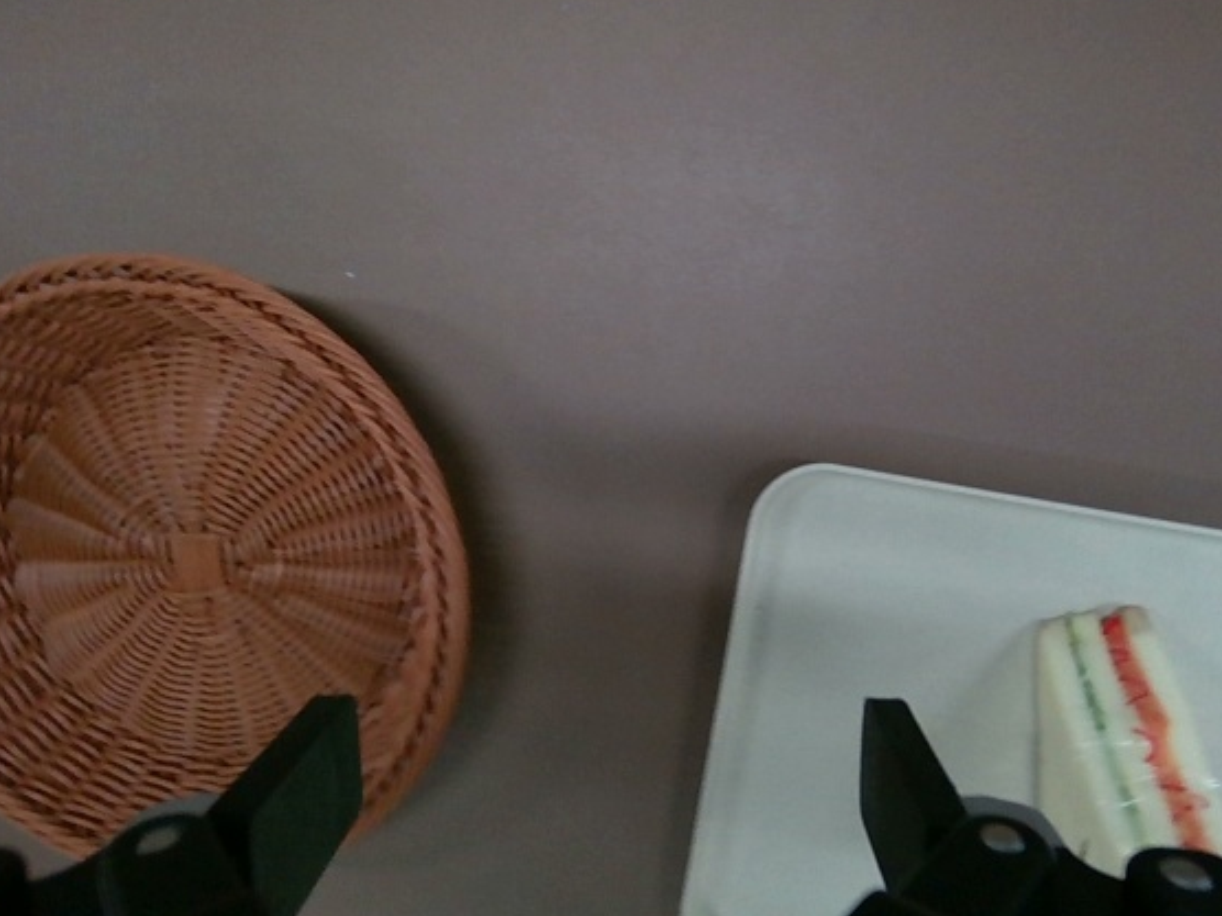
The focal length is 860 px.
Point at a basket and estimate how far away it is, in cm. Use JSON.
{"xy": [192, 559], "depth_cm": 42.1}
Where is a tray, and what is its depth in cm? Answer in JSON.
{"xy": [897, 646], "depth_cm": 40.8}
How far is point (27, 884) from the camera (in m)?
0.103
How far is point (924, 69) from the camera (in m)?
0.376
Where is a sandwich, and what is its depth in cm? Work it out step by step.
Location: (1128, 734)
Edge pixels: (1034, 769), (1195, 723)
Span in pixels = √((1195 - 1034)² + (769 - 723)²) = 167 px
Physical span ≈ 7.6 cm
Depth = focal length · physical span / span in pixels = 860 · 7.6 / 167 = 39.1 cm
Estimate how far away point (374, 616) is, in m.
0.418
